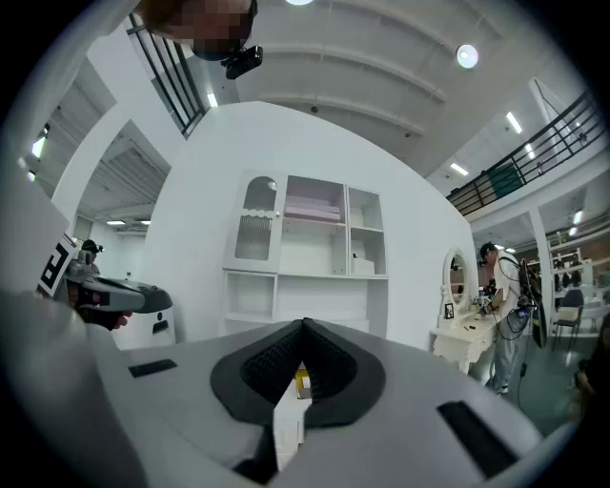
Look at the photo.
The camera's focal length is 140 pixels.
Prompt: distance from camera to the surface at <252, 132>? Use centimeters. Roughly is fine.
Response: 132 centimeters.

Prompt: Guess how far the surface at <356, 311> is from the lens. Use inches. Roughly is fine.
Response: 40 inches.

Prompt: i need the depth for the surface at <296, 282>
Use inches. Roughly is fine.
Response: 39 inches.

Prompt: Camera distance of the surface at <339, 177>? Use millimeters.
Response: 1264 millimeters.

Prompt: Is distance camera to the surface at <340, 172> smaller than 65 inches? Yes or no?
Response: Yes.

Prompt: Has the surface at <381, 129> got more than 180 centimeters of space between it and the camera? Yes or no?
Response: Yes.

